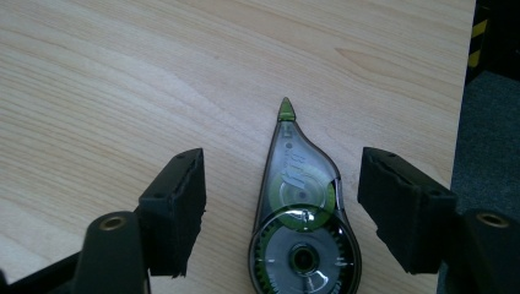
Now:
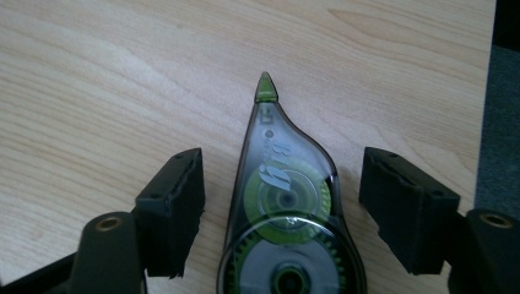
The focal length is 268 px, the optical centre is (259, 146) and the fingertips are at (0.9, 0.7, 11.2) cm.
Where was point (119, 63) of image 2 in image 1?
[167, 85]
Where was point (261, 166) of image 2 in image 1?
[282, 170]
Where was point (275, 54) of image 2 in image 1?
[292, 82]
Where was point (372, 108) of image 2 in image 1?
[368, 128]
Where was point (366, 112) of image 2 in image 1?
[364, 131]
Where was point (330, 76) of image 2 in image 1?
[336, 102]
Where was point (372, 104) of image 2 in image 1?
[369, 125]
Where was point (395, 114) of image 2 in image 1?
[387, 134]
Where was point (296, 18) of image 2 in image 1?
[309, 55]
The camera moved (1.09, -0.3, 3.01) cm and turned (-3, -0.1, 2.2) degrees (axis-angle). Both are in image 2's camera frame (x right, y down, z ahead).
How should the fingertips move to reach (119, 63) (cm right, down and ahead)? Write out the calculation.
Match in image 1: (167, 85)
Lens distortion: small
With the camera's turn undone = (167, 85) rotated by (3, 0.1, -2.2) degrees = (164, 74)
Disparity in x = 164 - 119 = 45 px
Pixels from centre = 164 - 259 = -95 px
Depth = (focal length * move right - pixels from centre * move ahead) / disparity = (268 * 1.09 - (-95) * 3.01) / 45 = (292.12 - (-285.95)) / 45 = 578.07 / 45 = 12.8 cm
Right of the camera = (x - centre x) * depth / focal length = (119 - 259) * 12.8 / 268 = -6.7 cm
Down from the camera = (y - centre y) * depth / focal length = (63 - 146) * 12.8 / 268 = -4.0 cm
From the fingertips = (right, down, depth) - fingertips = (-6.7, -4.0, 12.8) - (0.9, 0.7, 11.2) = (-7.6, -4.7, 1.6) cm
Between the fingers? no
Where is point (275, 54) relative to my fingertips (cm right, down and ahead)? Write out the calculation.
Match in image 1: (292, 82)
Lens distortion: small
With the camera's turn undone = (292, 82) rotated by (3, 0.1, -2.2) degrees = (290, 66)
Disparity in x = 290 - 275 = 15 px
Pixels from centre = 290 - 259 = 31 px
Depth = (focal length * move right - pixels from centre * move ahead) / disparity = (268 * 1.09 - 31 * 3.01) / 15 = (292.12 - 93.31) / 15 = 198.81 / 15 = 13.3 cm
Right of the camera = (x - centre x) * depth / focal length = (275 - 259) * 13.3 / 268 = 0.8 cm
Down from the camera = (y - centre y) * depth / focal length = (54 - 146) * 13.3 / 268 = -4.6 cm
From the fingertips = (right, down, depth) - fingertips = (0.8, -4.6, 13.3) - (0.9, 0.7, 11.2) = (-0.1, -5.3, 2.1) cm
Between the fingers? no
